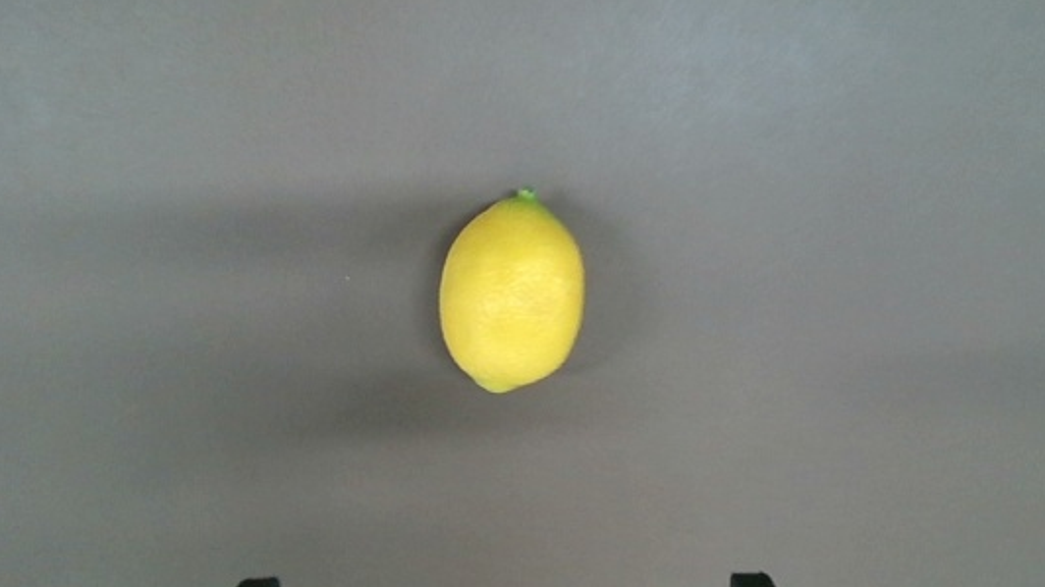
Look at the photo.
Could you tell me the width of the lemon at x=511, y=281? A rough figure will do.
3 inches

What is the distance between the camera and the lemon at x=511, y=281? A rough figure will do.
13 inches

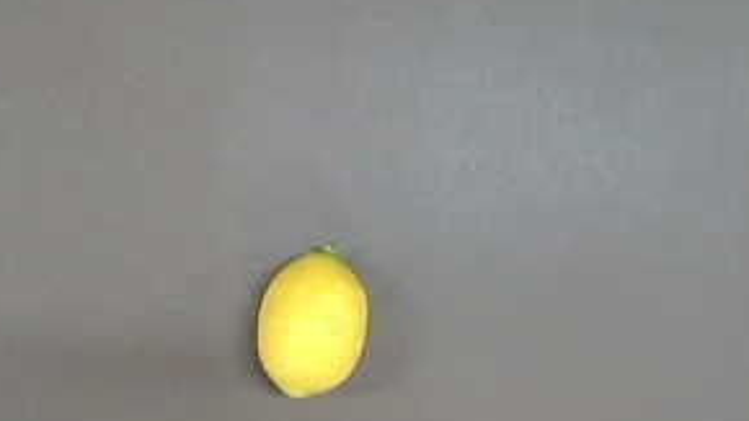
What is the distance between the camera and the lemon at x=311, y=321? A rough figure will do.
23 inches

